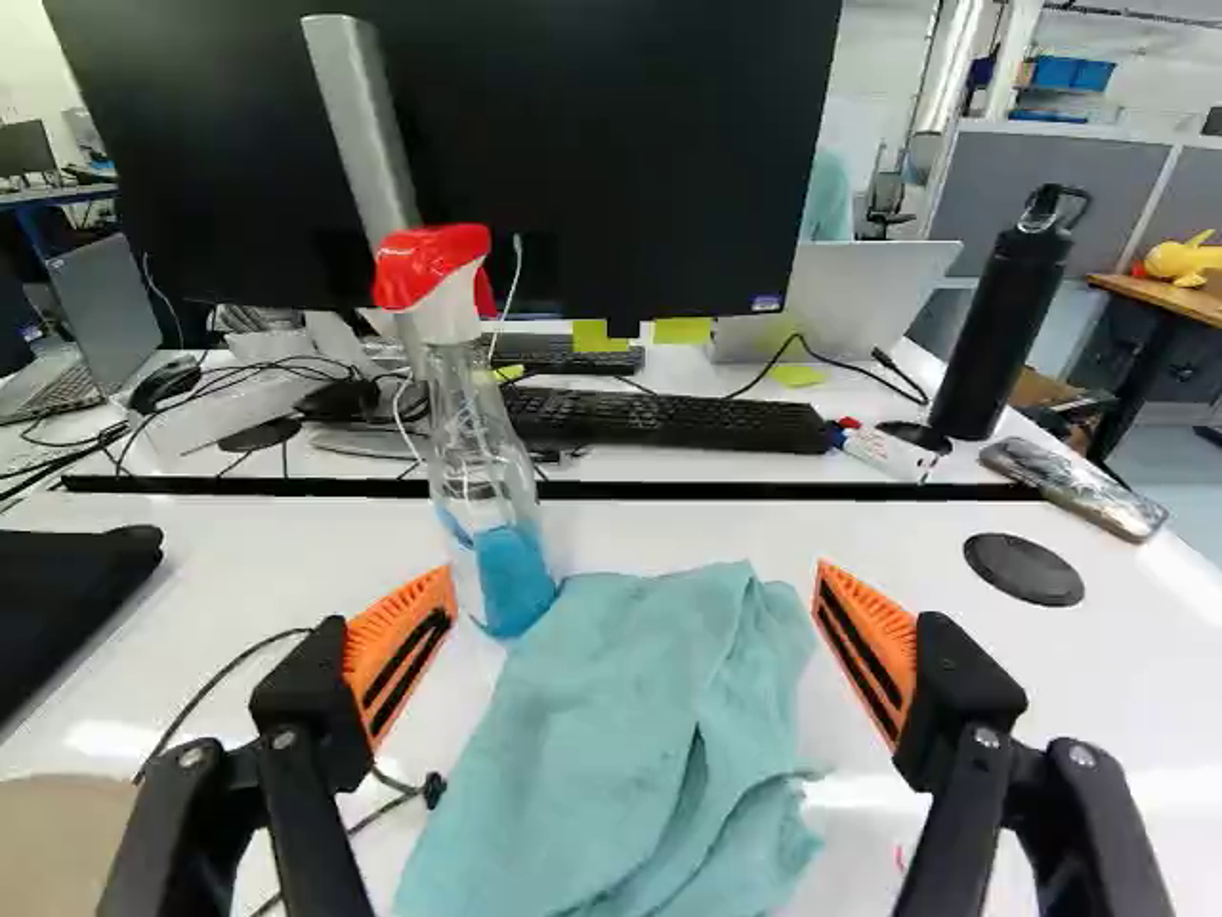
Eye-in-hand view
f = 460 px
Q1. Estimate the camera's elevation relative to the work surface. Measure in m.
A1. The camera is at 0.296 metres.

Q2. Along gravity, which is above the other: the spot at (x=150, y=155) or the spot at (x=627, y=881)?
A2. It's the spot at (x=150, y=155).

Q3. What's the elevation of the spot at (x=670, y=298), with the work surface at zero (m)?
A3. It's 0.159 metres up.

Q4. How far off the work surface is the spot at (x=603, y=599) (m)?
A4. It's 0.025 metres up.

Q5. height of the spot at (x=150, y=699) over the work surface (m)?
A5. Its height is 0.000 metres.

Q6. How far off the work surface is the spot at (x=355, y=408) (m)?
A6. It's 0.044 metres up.

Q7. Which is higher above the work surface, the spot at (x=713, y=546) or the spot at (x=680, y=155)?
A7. The spot at (x=680, y=155) is higher.

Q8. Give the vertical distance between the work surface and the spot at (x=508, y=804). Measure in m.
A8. It's 0.024 metres up.

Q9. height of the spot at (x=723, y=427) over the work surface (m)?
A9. It's 0.029 metres up.

